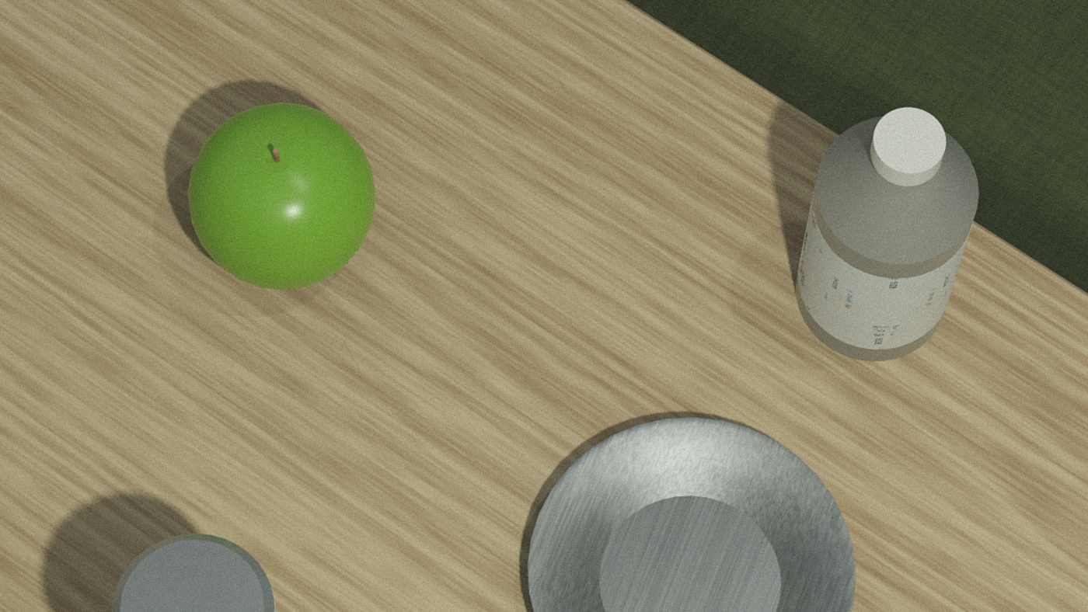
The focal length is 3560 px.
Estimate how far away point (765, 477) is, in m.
1.573
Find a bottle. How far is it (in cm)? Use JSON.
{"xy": [885, 235], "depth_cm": 149.7}
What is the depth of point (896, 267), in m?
1.507
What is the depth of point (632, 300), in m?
1.618
